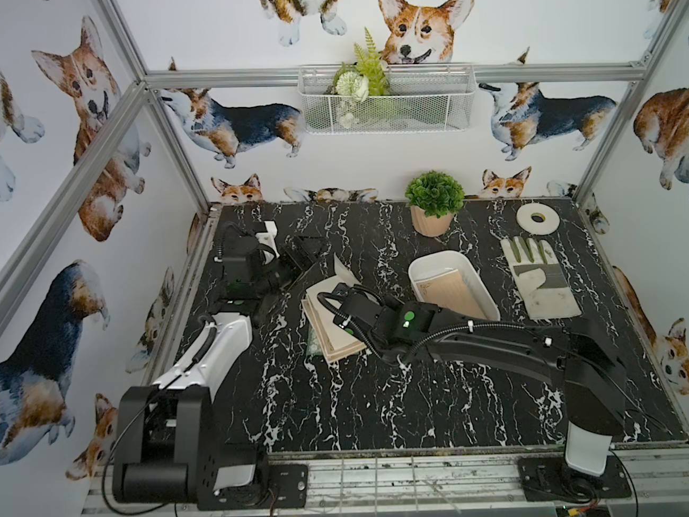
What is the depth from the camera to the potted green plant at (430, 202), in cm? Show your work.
True span: about 15.1 cm
Opposite edges: (405, 190), (456, 215)
Span in pixels = sqrt((456 - 405)^2 + (215 - 190)^2) = 57 px
Focal length: about 400 px
Distance = focal length * true span / span in pixels = 400 * 15.1 / 57 = 106.0 cm
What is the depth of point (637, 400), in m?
0.85
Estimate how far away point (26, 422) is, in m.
0.62
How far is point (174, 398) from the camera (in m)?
0.46
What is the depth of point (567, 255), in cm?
111.0
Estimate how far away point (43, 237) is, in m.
0.62
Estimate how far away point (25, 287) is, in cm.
58.0
